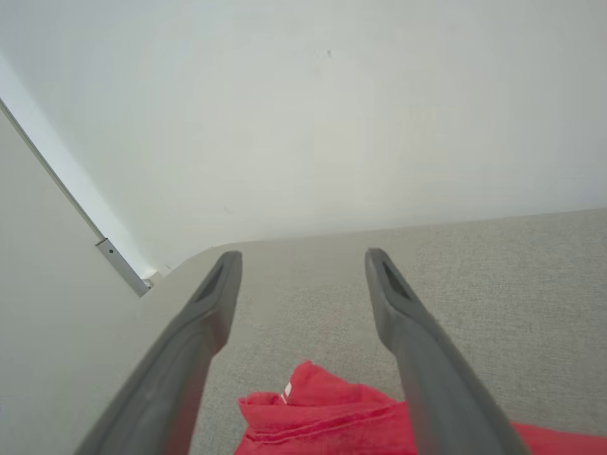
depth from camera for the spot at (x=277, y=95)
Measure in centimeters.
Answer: roughly 57.9 centimeters
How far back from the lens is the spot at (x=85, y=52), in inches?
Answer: roughly 28.4 inches
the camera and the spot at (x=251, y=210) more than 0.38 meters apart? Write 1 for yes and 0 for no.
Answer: 1
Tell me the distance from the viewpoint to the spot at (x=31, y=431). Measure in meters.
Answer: roughly 0.346 meters
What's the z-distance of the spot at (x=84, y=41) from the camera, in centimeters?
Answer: roughly 70.7 centimeters
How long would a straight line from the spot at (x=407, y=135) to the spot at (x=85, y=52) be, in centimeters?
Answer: roughly 72.5 centimeters
